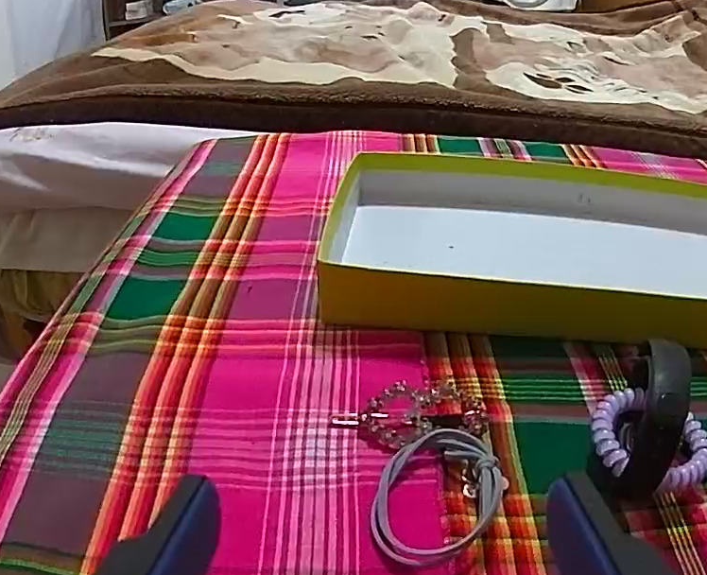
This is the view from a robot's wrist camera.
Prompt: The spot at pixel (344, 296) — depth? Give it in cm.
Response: Close to 26.9 cm.

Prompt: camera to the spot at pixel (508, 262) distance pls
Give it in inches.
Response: I'd say 12.8 in.

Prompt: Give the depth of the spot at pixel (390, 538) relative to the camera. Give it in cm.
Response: Maybe 17.7 cm.

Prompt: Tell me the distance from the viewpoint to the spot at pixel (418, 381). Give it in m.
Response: About 0.246 m from the camera.

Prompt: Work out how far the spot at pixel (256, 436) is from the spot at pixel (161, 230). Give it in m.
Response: About 0.188 m, straight-line.

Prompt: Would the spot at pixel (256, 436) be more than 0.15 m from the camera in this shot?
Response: yes

